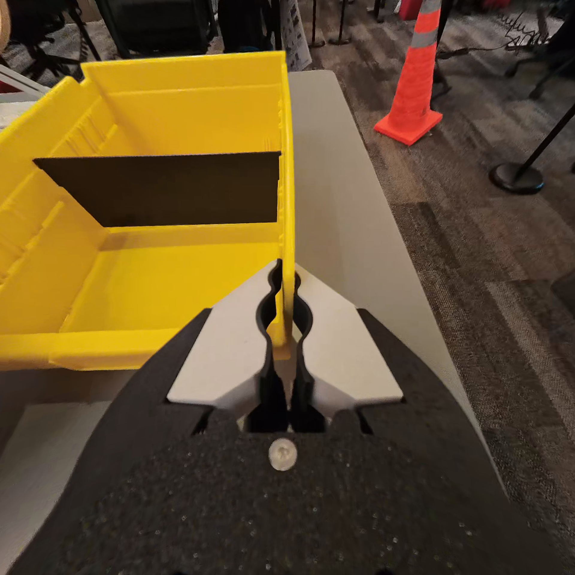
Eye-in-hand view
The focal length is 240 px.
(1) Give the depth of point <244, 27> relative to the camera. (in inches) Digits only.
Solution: 66.4
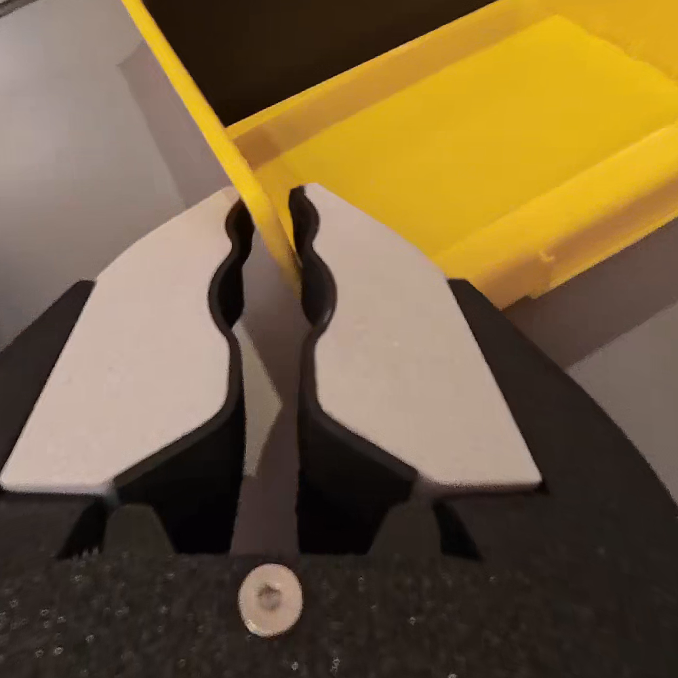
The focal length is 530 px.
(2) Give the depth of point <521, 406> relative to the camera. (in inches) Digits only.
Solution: 3.1
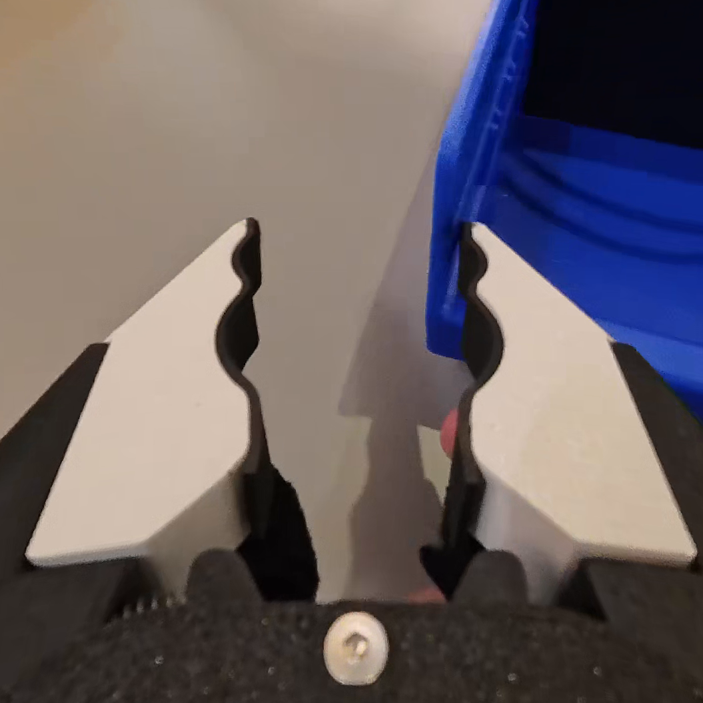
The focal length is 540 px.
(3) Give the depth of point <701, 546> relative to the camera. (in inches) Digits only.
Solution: 2.5
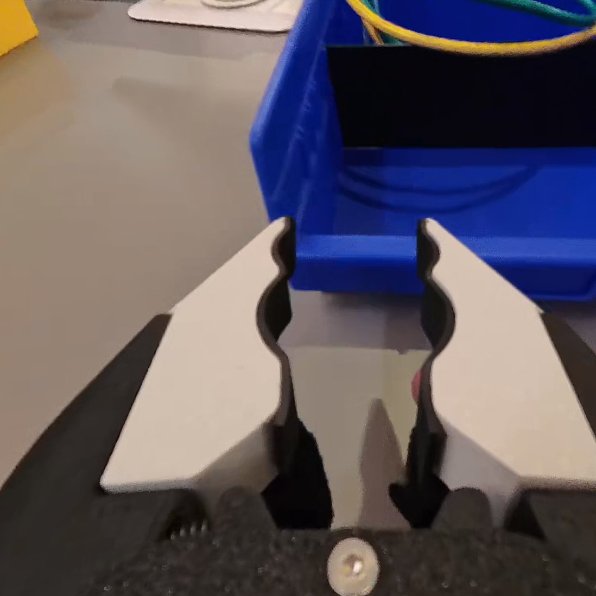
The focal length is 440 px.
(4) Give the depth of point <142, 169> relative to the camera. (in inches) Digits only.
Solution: 13.4
